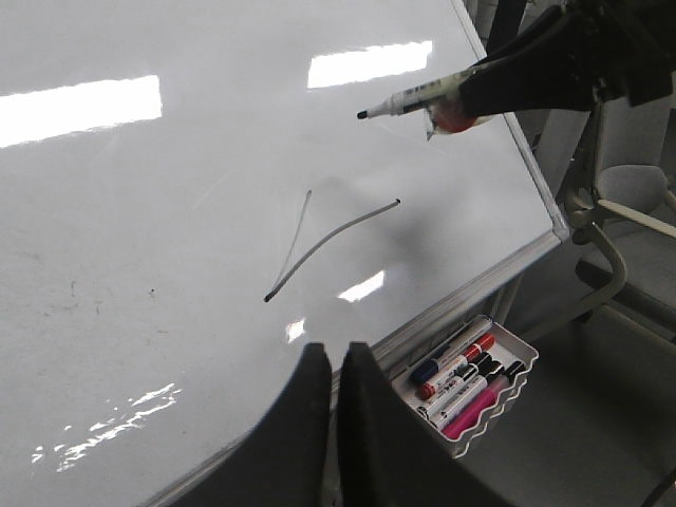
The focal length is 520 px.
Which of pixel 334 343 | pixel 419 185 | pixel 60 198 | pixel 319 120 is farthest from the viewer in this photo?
pixel 419 185

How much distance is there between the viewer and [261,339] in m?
0.305

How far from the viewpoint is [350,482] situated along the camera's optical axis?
0.083m

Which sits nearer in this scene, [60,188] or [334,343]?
[60,188]

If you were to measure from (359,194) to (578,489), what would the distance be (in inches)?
52.15

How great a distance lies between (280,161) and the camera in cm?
35.4

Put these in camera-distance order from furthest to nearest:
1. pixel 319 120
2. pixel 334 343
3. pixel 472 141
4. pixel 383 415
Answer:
pixel 472 141 > pixel 319 120 > pixel 334 343 > pixel 383 415

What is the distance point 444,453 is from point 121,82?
11.26 inches

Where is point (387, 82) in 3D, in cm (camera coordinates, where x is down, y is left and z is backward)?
(-12.9, -4.2, -44.9)

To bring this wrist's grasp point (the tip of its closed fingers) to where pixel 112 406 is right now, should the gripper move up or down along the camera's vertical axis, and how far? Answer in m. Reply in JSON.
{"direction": "down", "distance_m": 0.048}

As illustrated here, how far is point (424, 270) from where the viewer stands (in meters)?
0.417

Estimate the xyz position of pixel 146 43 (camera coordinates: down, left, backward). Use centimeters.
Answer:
(-11.2, 11.4, -31.2)

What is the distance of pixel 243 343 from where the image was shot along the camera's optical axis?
29.7cm

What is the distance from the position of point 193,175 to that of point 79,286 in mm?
91

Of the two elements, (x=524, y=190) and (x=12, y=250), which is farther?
(x=524, y=190)

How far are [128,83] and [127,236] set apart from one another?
3.54 inches

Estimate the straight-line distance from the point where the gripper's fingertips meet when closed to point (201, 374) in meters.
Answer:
0.180

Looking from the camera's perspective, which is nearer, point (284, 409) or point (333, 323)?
point (284, 409)

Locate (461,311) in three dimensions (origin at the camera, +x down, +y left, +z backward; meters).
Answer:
(0.064, -0.100, -0.427)

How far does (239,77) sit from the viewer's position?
13.77 inches

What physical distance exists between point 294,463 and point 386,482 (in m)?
0.012

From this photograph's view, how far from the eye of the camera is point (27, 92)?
0.865ft

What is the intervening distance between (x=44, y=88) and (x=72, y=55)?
0.026m

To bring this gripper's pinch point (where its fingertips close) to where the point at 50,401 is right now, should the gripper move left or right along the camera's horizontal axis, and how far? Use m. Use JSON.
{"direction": "left", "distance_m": 0.127}

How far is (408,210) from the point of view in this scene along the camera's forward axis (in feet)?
1.395

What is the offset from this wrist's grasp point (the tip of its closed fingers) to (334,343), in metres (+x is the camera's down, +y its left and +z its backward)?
(0.039, 0.002, -0.221)

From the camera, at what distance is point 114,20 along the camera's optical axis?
30.3cm
